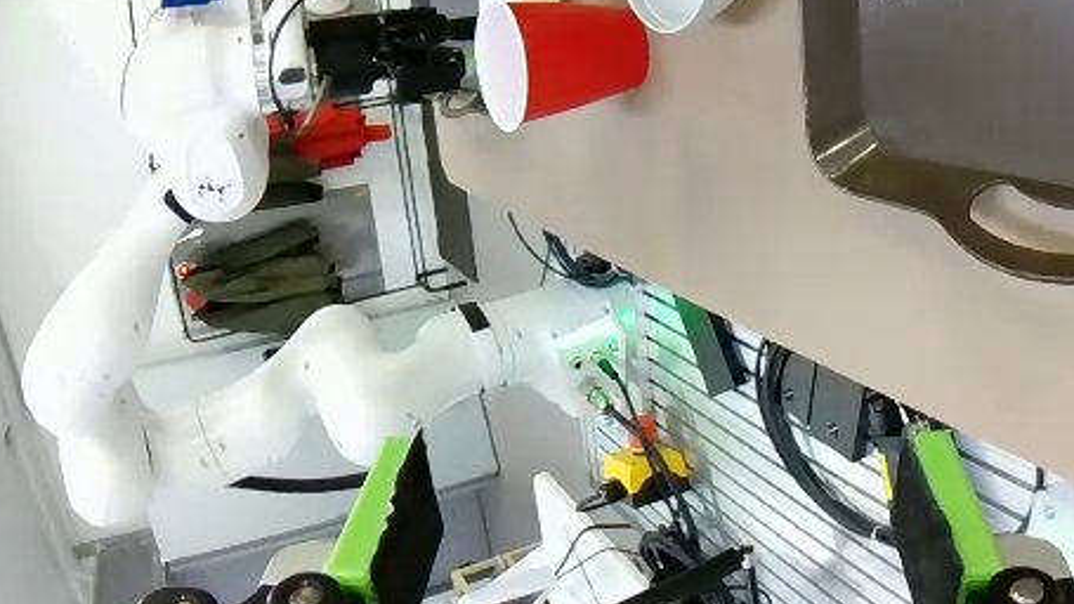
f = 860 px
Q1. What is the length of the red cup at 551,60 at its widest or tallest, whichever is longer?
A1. 130 mm, roughly.

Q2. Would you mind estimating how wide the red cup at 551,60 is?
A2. Best guess: 77 mm.

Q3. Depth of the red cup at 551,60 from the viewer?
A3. Its depth is about 570 mm.

